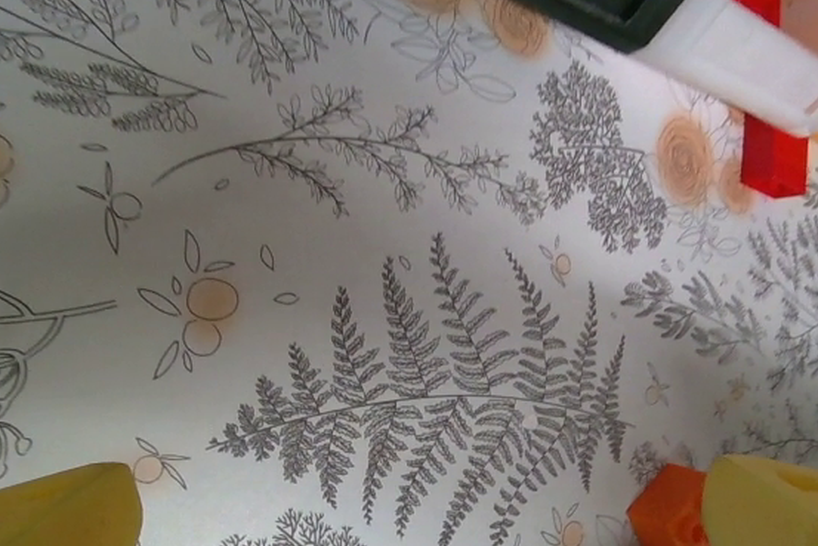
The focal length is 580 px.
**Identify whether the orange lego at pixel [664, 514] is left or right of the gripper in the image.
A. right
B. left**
A. right

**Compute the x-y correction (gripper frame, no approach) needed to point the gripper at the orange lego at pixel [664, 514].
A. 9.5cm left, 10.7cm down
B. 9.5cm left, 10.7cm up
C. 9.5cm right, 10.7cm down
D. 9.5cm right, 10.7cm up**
C. 9.5cm right, 10.7cm down

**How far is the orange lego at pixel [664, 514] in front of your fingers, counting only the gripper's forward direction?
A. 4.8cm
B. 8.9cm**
B. 8.9cm

